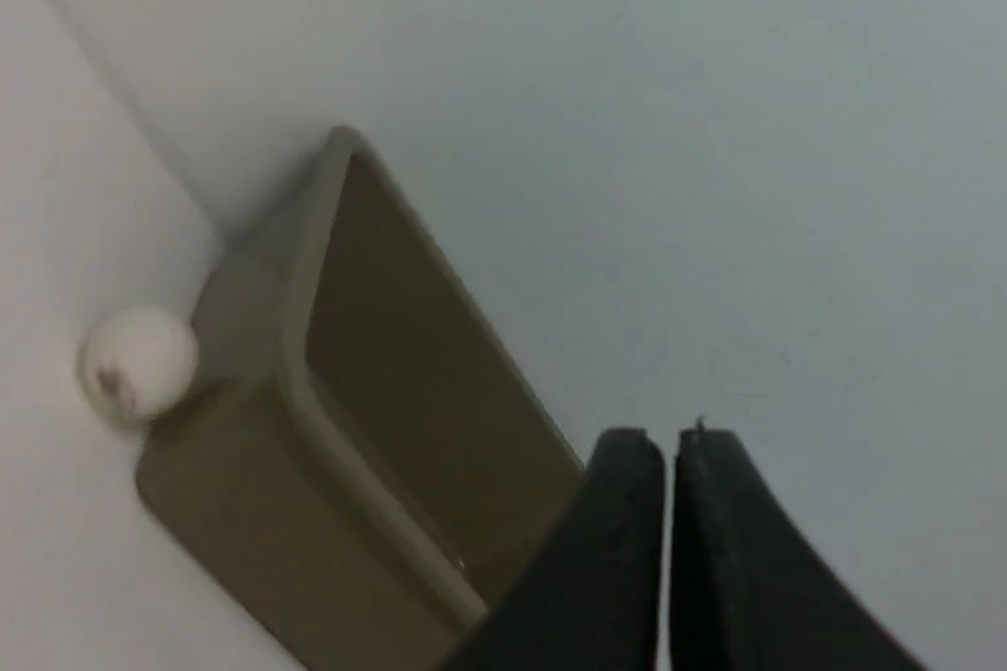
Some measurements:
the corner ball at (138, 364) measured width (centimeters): 5
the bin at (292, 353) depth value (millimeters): 408
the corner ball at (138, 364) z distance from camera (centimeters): 43
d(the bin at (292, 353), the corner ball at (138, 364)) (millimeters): 69
